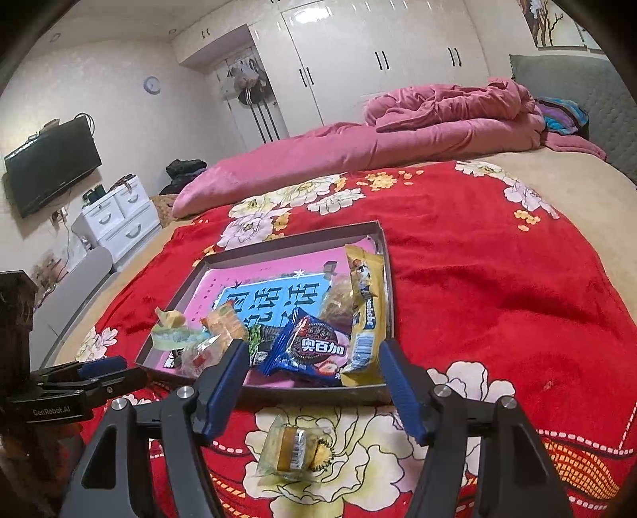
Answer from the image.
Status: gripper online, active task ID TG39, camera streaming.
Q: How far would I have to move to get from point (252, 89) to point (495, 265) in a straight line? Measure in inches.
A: 140.0
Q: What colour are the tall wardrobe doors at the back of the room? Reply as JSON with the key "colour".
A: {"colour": "white"}
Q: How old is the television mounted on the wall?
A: The photo can't show how old the television is.
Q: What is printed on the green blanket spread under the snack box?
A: The blanket is red, with flowers.
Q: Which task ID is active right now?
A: The active task ID is TG39.
